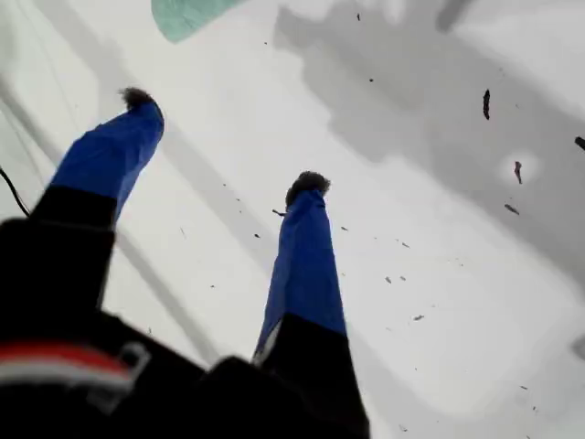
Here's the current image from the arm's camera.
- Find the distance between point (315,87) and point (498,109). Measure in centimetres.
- Approx. 8.4 centimetres
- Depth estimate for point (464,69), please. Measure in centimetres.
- Approx. 17.6 centimetres
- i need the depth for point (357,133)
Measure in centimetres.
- Approx. 21.6 centimetres
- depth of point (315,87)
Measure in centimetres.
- Approx. 21.8 centimetres
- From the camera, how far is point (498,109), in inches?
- Approx. 6.9 inches
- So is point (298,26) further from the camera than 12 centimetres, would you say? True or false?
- True
